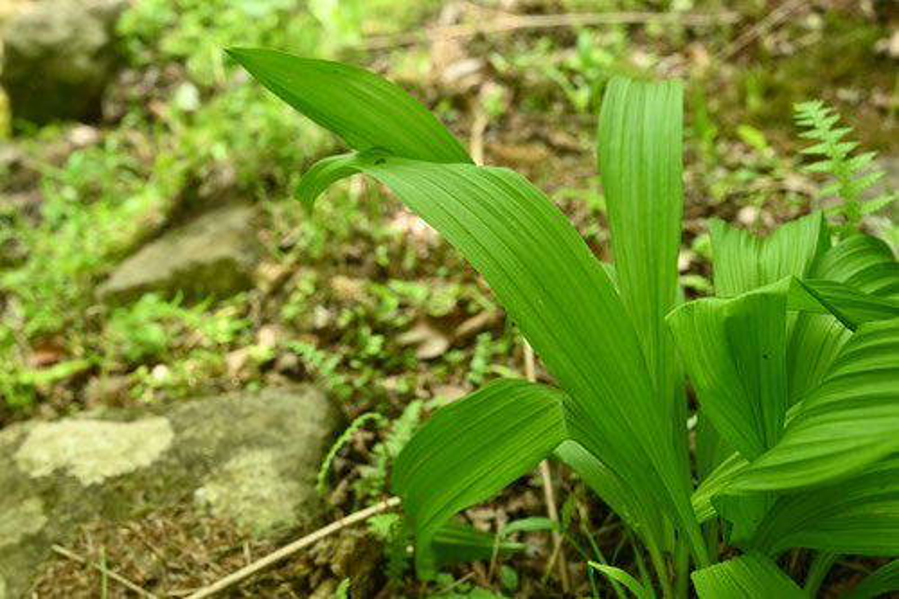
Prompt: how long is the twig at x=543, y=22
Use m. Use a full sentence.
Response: Measured along its longest side, the twig at x=543, y=22 is about 0.54 m.

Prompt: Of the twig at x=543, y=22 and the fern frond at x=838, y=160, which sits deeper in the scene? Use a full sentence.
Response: Of the two, the twig at x=543, y=22 and the fern frond at x=838, y=160, the farther is the twig.

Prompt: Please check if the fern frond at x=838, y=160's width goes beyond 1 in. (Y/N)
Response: Y.

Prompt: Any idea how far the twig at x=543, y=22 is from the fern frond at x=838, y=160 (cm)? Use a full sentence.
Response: Taking depth into account, the twig at x=543, y=22 and the fern frond at x=838, y=160 are 76 cm apart.

